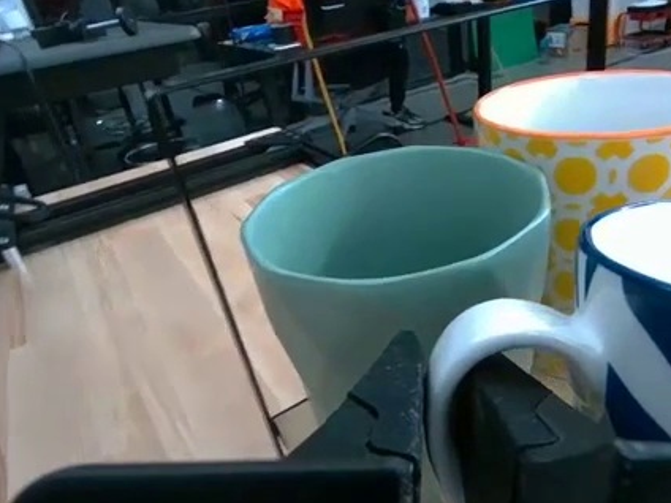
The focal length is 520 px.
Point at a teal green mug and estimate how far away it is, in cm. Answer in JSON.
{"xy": [399, 236], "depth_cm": 18.8}
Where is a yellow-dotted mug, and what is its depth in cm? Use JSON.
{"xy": [667, 136], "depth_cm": 14.5}
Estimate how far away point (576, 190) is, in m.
0.156
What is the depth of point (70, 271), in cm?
45.7
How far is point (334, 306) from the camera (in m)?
0.120
